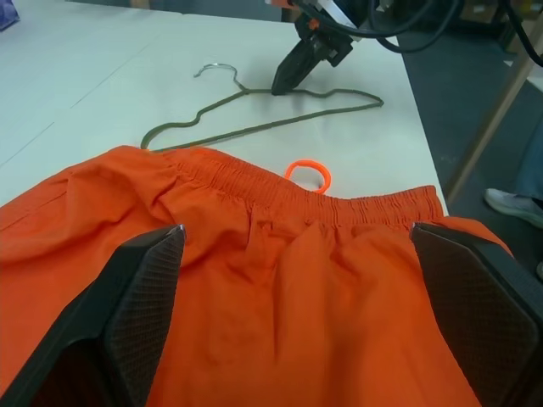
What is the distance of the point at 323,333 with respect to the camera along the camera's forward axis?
172mm

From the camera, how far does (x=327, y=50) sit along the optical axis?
34.0 centimetres

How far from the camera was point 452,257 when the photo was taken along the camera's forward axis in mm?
81

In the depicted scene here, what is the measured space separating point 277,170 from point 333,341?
180mm

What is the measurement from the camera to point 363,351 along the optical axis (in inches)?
6.42

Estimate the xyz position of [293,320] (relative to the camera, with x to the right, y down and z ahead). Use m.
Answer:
(0.011, 0.061, 0.177)

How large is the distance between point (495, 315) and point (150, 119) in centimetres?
38.7

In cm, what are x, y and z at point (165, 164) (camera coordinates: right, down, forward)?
(-7.5, -2.9, 23.4)

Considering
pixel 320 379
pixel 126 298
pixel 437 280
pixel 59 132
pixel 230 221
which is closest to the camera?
pixel 126 298

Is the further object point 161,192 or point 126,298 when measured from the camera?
point 161,192

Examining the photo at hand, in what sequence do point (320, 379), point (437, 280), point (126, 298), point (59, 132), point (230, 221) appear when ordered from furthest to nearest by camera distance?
point (59, 132) → point (230, 221) → point (320, 379) → point (437, 280) → point (126, 298)

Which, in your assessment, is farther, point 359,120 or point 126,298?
point 359,120

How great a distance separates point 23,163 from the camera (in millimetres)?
323

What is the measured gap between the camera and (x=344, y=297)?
0.616 feet

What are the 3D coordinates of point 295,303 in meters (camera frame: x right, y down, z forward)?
(0.013, 0.053, 0.184)

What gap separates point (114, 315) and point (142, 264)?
0.043ft

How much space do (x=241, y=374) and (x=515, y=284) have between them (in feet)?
0.448

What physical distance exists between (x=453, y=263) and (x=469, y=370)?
2.4 centimetres

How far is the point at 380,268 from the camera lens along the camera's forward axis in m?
0.197

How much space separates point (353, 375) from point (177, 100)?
1.209 feet

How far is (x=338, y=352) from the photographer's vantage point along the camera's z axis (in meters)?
0.165

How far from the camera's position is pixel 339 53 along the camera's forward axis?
344 mm

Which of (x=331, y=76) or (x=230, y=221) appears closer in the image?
(x=230, y=221)
